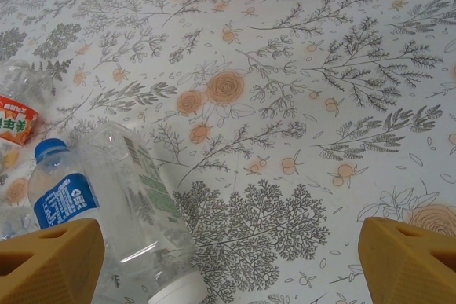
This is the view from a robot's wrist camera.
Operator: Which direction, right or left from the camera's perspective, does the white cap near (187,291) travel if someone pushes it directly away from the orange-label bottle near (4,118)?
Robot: right
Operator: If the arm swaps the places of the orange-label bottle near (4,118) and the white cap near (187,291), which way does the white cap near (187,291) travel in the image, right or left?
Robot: left
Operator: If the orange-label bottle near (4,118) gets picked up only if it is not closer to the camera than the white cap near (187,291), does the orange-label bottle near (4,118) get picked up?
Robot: yes
